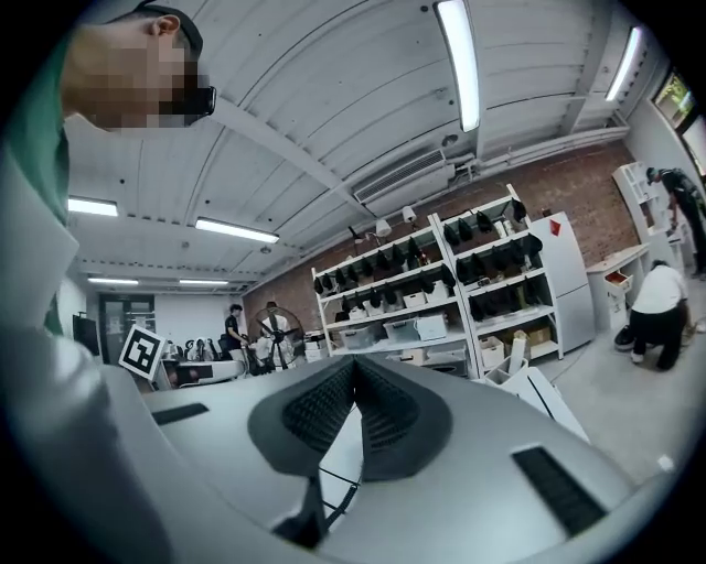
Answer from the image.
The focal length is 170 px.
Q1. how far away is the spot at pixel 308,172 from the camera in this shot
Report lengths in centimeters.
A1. Its depth is about 175.8 cm.

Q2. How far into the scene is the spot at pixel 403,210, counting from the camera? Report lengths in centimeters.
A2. Maybe 219.1 cm.

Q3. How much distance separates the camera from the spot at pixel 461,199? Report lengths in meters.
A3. The spot at pixel 461,199 sits about 2.333 m away.

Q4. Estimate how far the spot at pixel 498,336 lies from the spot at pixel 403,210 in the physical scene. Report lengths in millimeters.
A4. Just about 2213 mm.

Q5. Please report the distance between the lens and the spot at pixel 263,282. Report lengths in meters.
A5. 5.210 m.

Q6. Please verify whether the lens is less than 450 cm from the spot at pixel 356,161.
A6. Yes

